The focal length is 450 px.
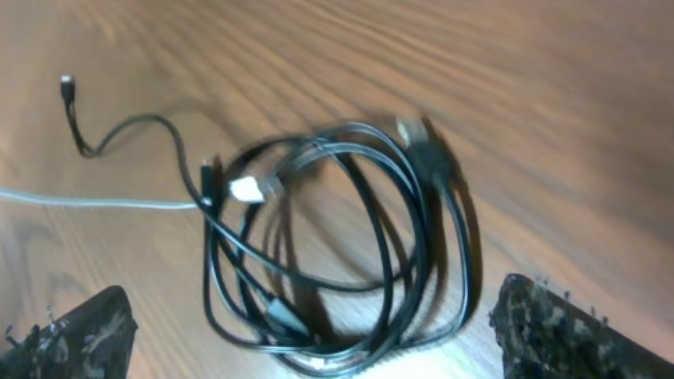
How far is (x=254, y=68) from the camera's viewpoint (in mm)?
300

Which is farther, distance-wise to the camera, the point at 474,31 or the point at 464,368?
the point at 474,31

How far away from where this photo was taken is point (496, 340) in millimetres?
198

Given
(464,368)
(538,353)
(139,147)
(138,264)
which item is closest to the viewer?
(538,353)

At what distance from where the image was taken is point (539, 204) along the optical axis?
0.647ft

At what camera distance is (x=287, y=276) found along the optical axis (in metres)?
0.25

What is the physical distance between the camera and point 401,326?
216mm

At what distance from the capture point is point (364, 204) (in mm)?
238

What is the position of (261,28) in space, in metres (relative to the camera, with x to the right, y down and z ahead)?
(-0.053, -0.111, 0.304)

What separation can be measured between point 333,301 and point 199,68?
203mm

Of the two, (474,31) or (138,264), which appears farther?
(138,264)

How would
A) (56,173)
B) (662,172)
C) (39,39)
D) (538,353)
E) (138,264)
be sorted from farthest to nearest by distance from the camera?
1. (39,39)
2. (56,173)
3. (138,264)
4. (662,172)
5. (538,353)

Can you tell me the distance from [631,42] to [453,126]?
3.05 inches

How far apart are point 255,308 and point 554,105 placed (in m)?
0.19

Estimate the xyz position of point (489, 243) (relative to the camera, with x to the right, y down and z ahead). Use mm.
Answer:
(66, 23, 205)

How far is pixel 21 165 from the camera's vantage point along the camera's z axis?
47.0 centimetres

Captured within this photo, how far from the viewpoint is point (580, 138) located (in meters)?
0.19

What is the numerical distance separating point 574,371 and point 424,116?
0.545 feet

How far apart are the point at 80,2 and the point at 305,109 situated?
14.25 inches

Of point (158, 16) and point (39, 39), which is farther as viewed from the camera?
point (39, 39)

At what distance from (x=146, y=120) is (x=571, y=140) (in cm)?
30.4

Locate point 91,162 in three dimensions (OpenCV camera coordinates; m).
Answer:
(-0.223, -0.025, 0.392)

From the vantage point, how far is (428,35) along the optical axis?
0.24 metres
